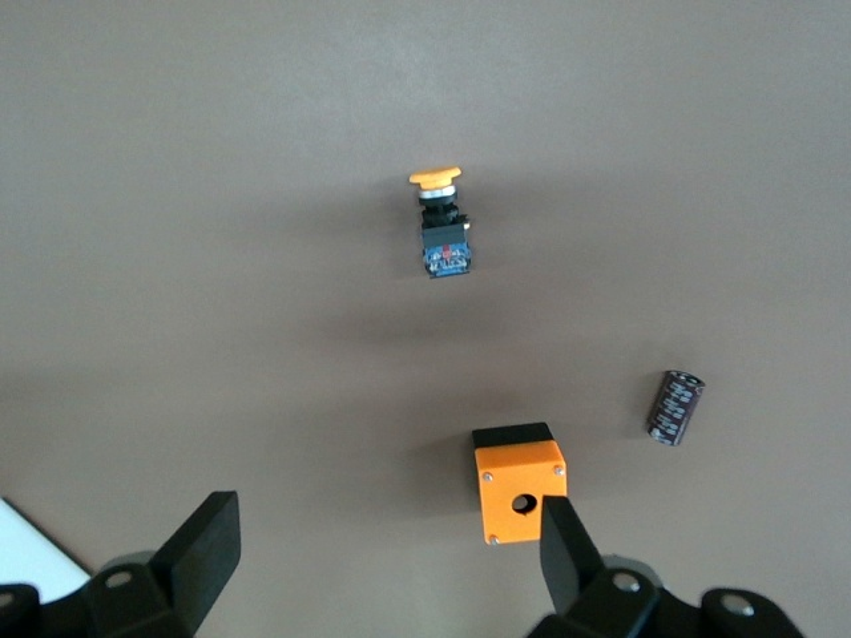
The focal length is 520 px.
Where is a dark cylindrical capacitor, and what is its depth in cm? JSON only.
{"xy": [681, 391], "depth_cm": 44.6}
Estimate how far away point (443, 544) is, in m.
0.53
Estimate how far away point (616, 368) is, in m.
0.46
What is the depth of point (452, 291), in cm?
43.4
